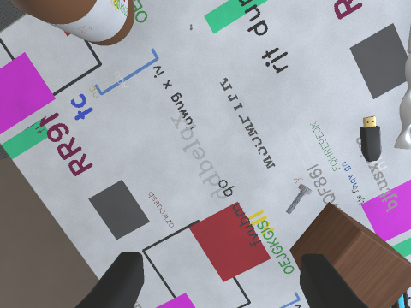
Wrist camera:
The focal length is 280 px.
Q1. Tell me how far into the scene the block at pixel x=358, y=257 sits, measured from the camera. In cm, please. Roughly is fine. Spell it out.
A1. seventeen centimetres

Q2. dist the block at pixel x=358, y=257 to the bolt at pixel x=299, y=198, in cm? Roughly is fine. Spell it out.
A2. five centimetres

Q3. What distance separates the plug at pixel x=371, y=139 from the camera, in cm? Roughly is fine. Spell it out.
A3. nineteen centimetres

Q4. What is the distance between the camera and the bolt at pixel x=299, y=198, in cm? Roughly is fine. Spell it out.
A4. twenty centimetres

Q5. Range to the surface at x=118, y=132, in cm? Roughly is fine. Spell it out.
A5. twenty centimetres

